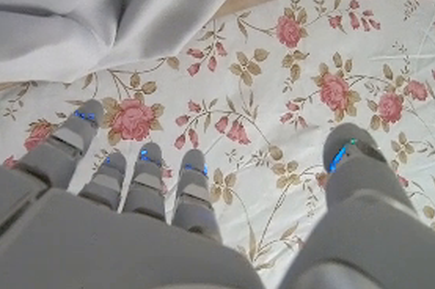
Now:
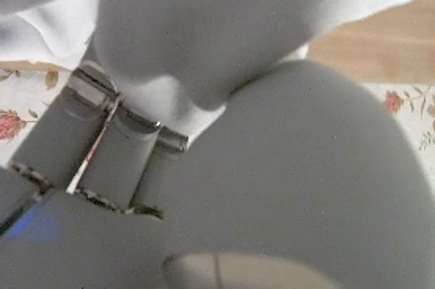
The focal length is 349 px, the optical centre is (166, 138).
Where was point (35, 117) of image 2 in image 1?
[64, 117]
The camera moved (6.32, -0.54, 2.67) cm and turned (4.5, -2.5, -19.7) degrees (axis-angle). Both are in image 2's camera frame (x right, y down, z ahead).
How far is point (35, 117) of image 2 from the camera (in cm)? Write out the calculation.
Match in image 1: (64, 117)
Lens distortion: small
With the camera's turn undone = (64, 117) rotated by (-4.5, 2.5, 19.7) degrees = (89, 114)
Parallax in x = 89 - 35 = 54 px
Pixels from centre = 89 - 166 = -77 px
Depth = (focal length × move right - pixels from centre × move ahead) / parallax = (349 × 6.32 - (-77) × 2.67) / 54 = (2205.68 - (-205.59)) / 54 = 2411.27 / 54 = 44.7 cm
